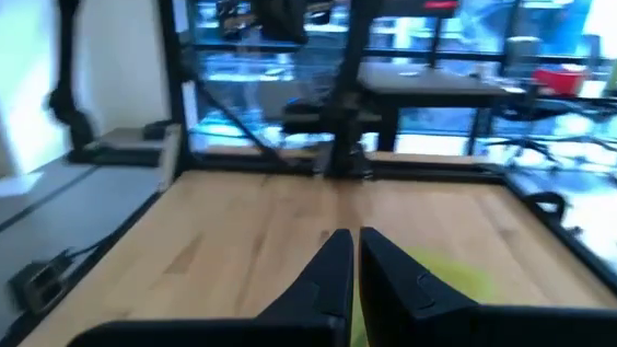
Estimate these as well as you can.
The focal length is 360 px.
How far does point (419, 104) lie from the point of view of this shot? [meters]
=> 1.045
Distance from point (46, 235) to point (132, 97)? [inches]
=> 66.2
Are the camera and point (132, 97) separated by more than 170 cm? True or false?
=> True
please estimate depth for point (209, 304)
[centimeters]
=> 43.9
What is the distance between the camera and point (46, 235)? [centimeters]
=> 180.5
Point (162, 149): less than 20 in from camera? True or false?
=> False
